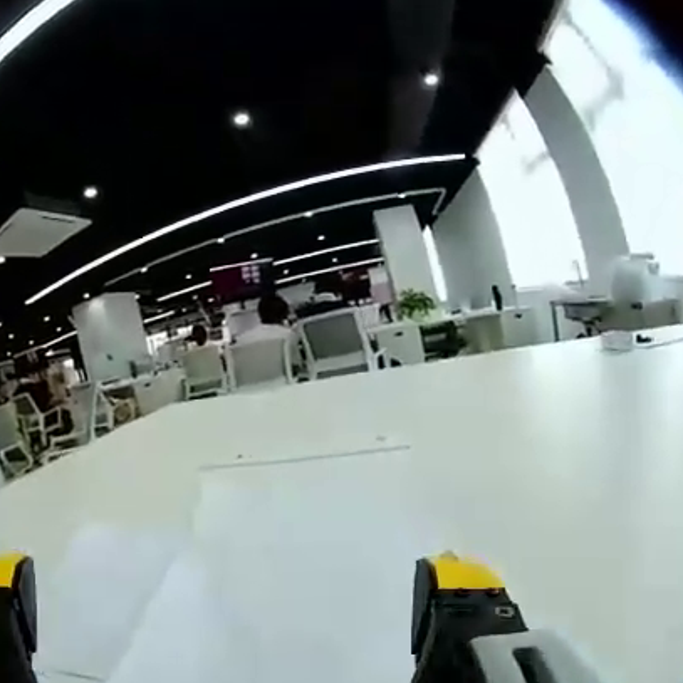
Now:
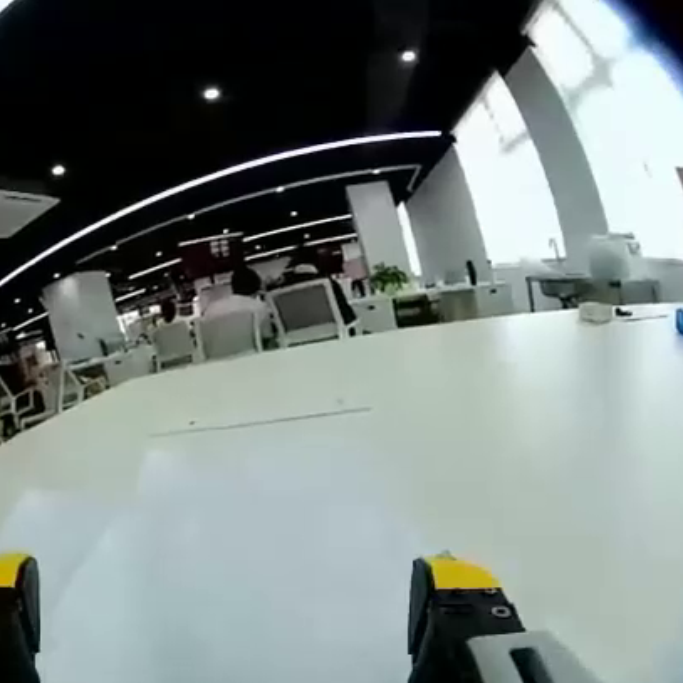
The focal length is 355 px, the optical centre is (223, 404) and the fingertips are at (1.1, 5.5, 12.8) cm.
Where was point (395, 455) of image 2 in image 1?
[433, 489]
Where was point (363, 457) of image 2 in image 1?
[404, 491]
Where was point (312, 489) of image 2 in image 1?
[361, 521]
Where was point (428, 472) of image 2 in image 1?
[463, 504]
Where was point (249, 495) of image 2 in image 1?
[304, 528]
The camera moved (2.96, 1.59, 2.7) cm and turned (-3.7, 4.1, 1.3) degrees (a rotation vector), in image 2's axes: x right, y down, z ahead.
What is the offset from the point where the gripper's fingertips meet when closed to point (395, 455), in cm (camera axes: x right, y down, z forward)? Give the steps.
Same point in image 1: (433, 489)
Lens distortion: too large to triangulate
Depth ≈ 26.8 cm
Right of the camera ≈ 14.2 cm
Down from the camera ≈ 4.2 cm
Offset = (right, down, depth) - fingertips = (14.2, 4.2, 26.8) - (1.1, 5.5, 12.8) = (13.1, -1.3, 14.0) cm
Is that point where the fingertips would close? no
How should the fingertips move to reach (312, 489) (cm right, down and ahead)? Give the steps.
Same point in image 1: (361, 521)
Lens distortion: too large to triangulate
Depth ≈ 25.7 cm
Right of the camera ≈ 6.7 cm
Down from the camera ≈ 6.4 cm
Offset = (right, down, depth) - fingertips = (6.7, 6.4, 25.7) - (1.1, 5.5, 12.8) = (5.6, 0.9, 12.9) cm
Is that point where the fingertips would close? no
